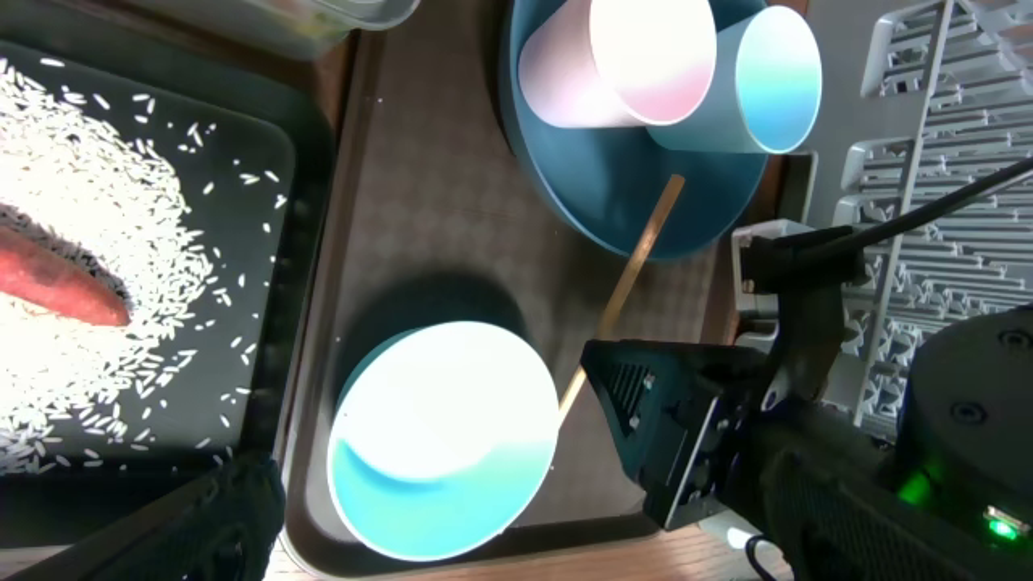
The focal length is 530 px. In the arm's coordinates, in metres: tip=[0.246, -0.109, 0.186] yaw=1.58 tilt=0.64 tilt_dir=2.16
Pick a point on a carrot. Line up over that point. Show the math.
Carrot: pixel (65, 281)
Going straight down, the gripper lands at: (315, 319)
Offset right in the image ≈ -0.091 m
Offset up in the image ≈ 0.023 m
Image right, in the arm's axes = (cos(yaw), sin(yaw)) = (cos(1.58), sin(1.58)) = (-0.009, 1.000)
Image up, in the arm's axes = (-sin(yaw), cos(yaw)) = (-1.000, -0.009)
Move = offset right × image right + offset up × image up = -0.091 × (-0.009, 1.000) + 0.023 × (-1.000, -0.009) = (-0.022, -0.091) m
Target = tip + move = (0.246, -0.109) + (-0.022, -0.091) = (0.224, -0.200) m
Length of the move = √((-0.022)² + (-0.091)²) = 0.094 m
Lined up before the move (within 0.02 m)? 0.094 ≥ 0.02, so no
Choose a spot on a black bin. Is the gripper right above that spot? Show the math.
Black bin: pixel (276, 325)
Going straight down, the gripper lands at: (315, 319)
Offset right in the image ≈ -0.017 m
Offset up in the image ≈ -0.002 m
Image right, in the arm's axes = (cos(yaw), sin(yaw)) = (cos(1.58), sin(1.58)) = (-0.009, 1.000)
Image up, in the arm's axes = (-sin(yaw), cos(yaw)) = (-1.000, -0.009)
Move = offset right × image right + offset up × image up = -0.017 × (-0.009, 1.000) + (-0.002) × (-1.000, -0.009) = (0.002, -0.017) m
Target = tip + move = (0.246, -0.109) + (0.002, -0.017) = (0.248, -0.126) m
Length of the move = √(0.002² + (-0.017)²) = 0.017 m
Lined up (within 0.02 m)? 0.017 < 0.02, so yes
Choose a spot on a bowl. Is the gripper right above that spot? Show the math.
Bowl: pixel (444, 436)
Going straight down, the gripper lands at: (315, 319)
Offset right in the image ≈ 0.067 m
Offset up in the image ≈ -0.074 m
Image right, in the arm's axes = (cos(yaw), sin(yaw)) = (cos(1.58), sin(1.58)) = (-0.009, 1.000)
Image up, in the arm's axes = (-sin(yaw), cos(yaw)) = (-1.000, -0.009)
Move = offset right × image right + offset up × image up = 0.067 × (-0.009, 1.000) + (-0.074) × (-1.000, -0.009) = (0.073, 0.068) m
Target = tip + move = (0.246, -0.109) + (0.073, 0.068) = (0.319, -0.041) m
Length of the move = √(0.073² + 0.068²) = 0.100 m
Lined up (within 0.02 m)? 0.100 ≥ 0.02, so no
